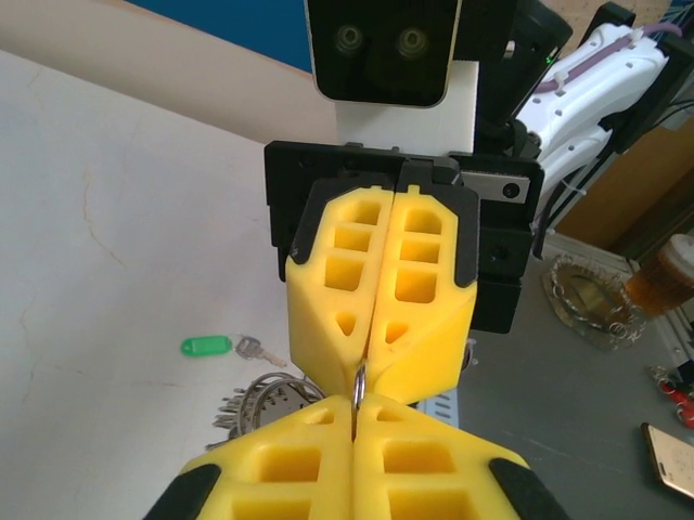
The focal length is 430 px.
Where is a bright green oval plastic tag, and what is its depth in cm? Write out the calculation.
Location: (206, 347)
Endpoints: (181, 348), (232, 343)
Size in pixels = √((232 - 181)² + (348 - 343)²) = 51 px
Actual size ≈ 4.8 cm
Depth = focal length × actual size / size in pixels = 430 × 4.8 / 51 = 40.5 cm
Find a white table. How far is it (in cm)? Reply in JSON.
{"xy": [108, 217], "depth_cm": 49.1}
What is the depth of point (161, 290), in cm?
44.8
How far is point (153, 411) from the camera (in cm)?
36.6
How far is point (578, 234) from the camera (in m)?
1.02
